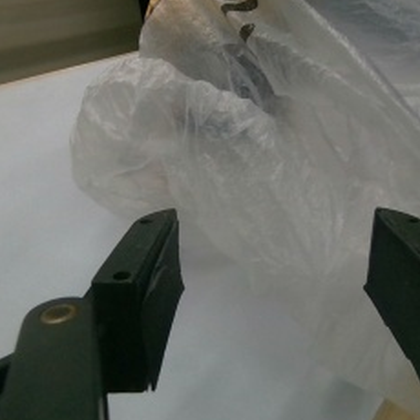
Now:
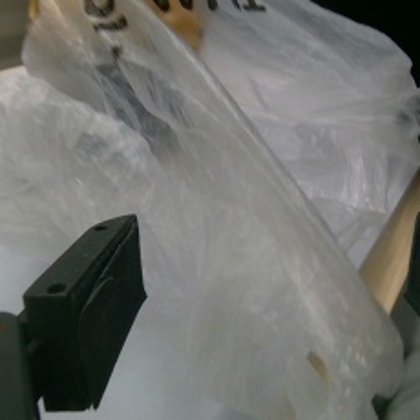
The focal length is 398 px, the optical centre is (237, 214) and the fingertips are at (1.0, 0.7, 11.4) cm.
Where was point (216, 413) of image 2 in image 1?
[327, 385]
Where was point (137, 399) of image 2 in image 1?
[247, 371]
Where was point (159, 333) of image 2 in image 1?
[281, 307]
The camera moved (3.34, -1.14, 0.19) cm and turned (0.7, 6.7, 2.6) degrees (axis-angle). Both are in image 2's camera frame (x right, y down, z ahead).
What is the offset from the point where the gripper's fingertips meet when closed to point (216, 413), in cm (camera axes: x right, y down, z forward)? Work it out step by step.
Match in image 1: (327, 385)
Lens distortion: small
Without the rotation = (327, 385) rotated by (-0.7, -6.7, -2.6) degrees = (287, 384)
Parallax in x = 287 − 216 = 71 px
Pixels from centre = 287 − 237 = 50 px
Depth = (focal length × move right − pixels from centre × move ahead) ÷ parallax = (398 × 3.34 − 50 × 0.19) ÷ 71 = (1329.32 − 9.5) ÷ 71 = 1319.82 ÷ 71 = 18.6 cm
Right of the camera = (x − centre x) × depth ÷ focal length = (216 − 237) × 18.6 ÷ 398 = -1.0 cm
Down from the camera = (y − centre y) × depth ÷ focal length = (413 − 214) × 18.6 ÷ 398 = 9.3 cm
Offset = (right, down, depth) − fingertips = (-1.0, 9.3, 18.6) − (1.0, 0.7, 11.4) = (-2.0, 8.6, 7.2) cm
Would closing now pinch that exact spot? no
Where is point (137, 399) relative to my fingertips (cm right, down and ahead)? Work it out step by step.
Match in image 1: (247, 371)
Lens distortion: small
Without the rotation = (247, 371) rotated by (-0.7, -6.7, -2.6) degrees = (208, 378)
Parallax in x = 208 − 137 = 71 px
Pixels from centre = 208 − 237 = -29 px
Depth = (focal length × move right − pixels from centre × move ahead) ÷ parallax = (398 × 3.34 − (-29) × 0.19) ÷ 71 = (1329.32 − (-5.51)) ÷ 71 = 1334.83 ÷ 71 = 18.8 cm
Right of the camera = (x − centre x) × depth ÷ focal length = (137 − 237) × 18.8 ÷ 398 = -4.7 cm
Down from the camera = (y − centre y) × depth ÷ focal length = (399 − 214) × 18.8 ÷ 398 = 8.7 cm
Offset = (right, down, depth) − fingertips = (-4.7, 8.7, 18.8) − (1.0, 0.7, 11.4) = (-5.7, 8.0, 7.4) cm
Would closing now pinch that exact spot? no
